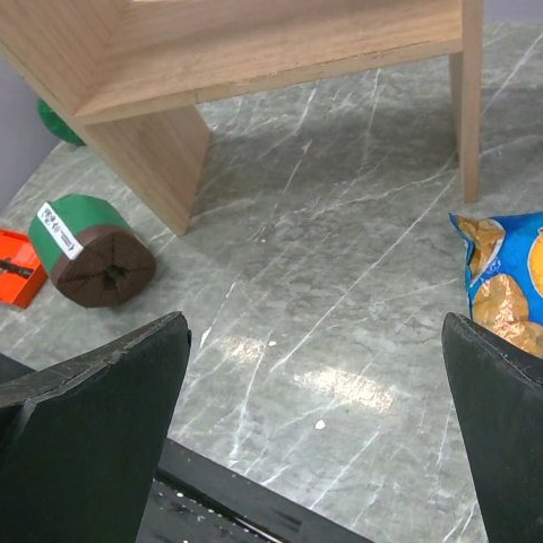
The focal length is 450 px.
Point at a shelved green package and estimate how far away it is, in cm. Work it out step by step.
Pixel: (88, 249)
Edge pixels: (50, 203), (127, 300)
Size in pixels = sqrt((127 - 50)^2 + (300 - 203)^2) = 124 px
Physical size: about 15.0 cm
Distance = focal length * physical size / size in pixels = 450 * 15.0 / 124 = 54.4 cm
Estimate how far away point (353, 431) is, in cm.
43.0
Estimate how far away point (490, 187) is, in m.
0.526
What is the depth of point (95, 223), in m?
0.518
